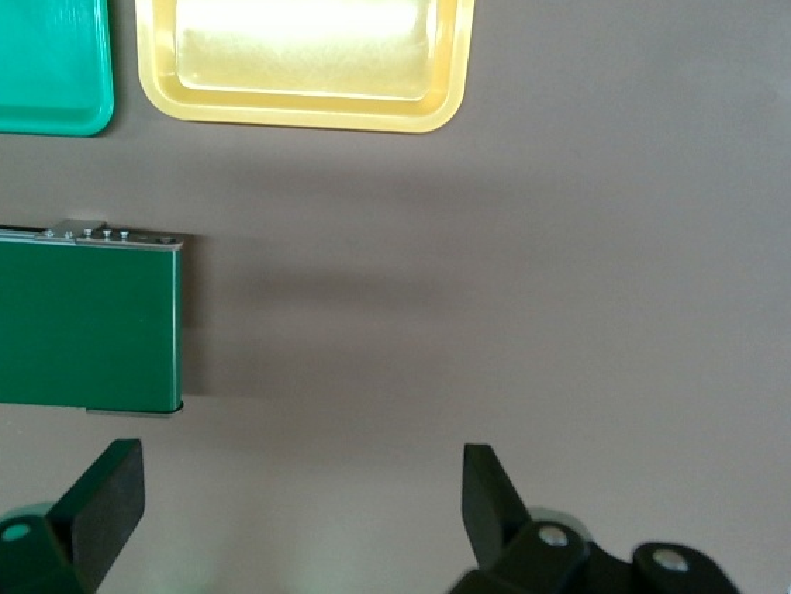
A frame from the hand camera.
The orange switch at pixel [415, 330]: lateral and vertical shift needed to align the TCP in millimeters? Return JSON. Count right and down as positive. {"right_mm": null, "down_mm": null}
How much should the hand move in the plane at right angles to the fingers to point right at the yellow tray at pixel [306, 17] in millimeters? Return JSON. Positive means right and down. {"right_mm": -18, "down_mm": -226}
